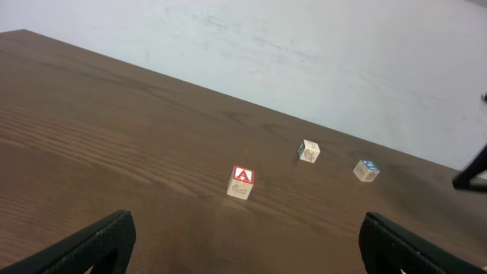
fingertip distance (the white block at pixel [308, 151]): 0.382 meters
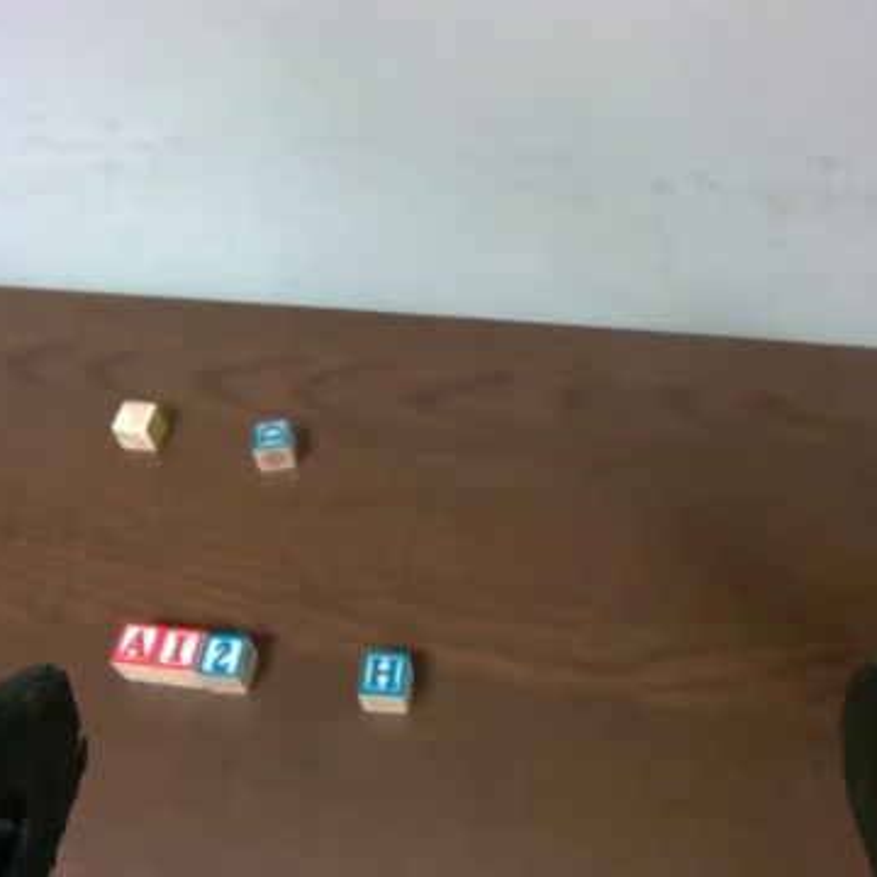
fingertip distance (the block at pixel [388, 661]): 0.439 meters
